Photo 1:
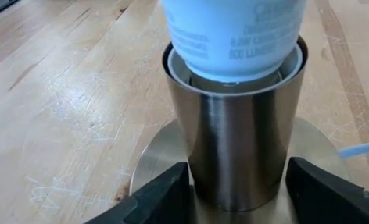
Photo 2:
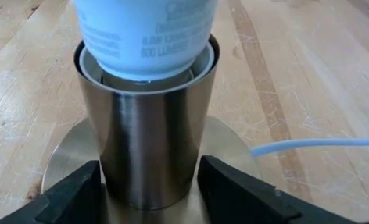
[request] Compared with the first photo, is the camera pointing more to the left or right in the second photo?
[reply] Right.
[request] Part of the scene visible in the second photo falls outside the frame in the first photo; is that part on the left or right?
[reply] Right.
